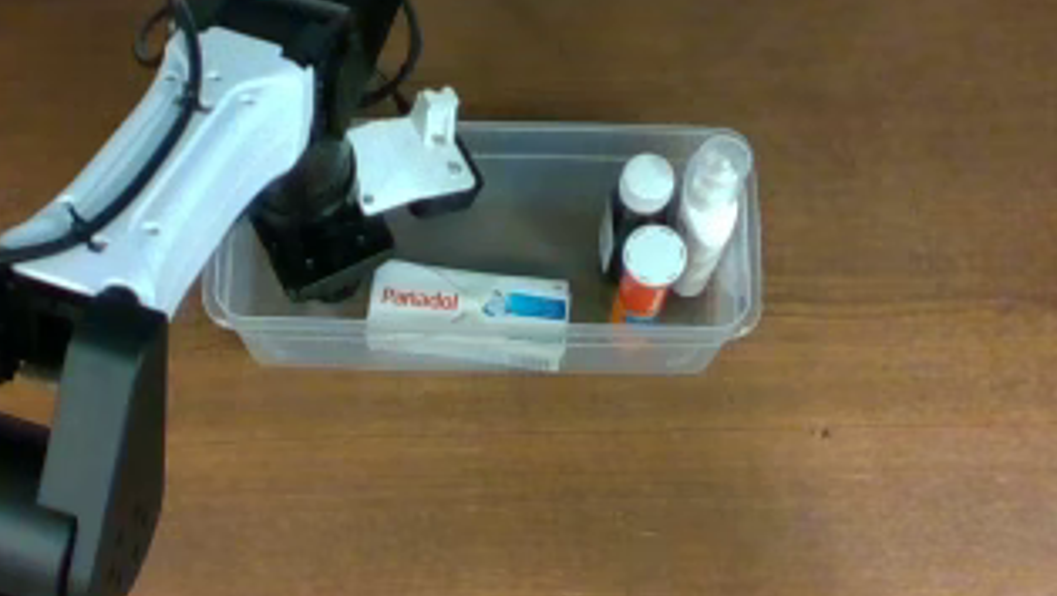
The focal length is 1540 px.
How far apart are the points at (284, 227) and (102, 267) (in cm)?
28.3
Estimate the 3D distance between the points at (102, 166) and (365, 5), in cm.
23.4
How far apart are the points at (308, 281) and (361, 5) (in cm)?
15.4
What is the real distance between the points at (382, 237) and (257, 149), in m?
0.21
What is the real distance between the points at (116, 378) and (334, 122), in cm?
23.5
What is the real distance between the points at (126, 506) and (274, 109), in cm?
18.6
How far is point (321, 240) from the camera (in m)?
0.84
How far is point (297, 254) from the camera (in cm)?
84.1
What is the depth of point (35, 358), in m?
0.56
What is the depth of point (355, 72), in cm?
71.2
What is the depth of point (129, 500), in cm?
54.2
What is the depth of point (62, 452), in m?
0.52
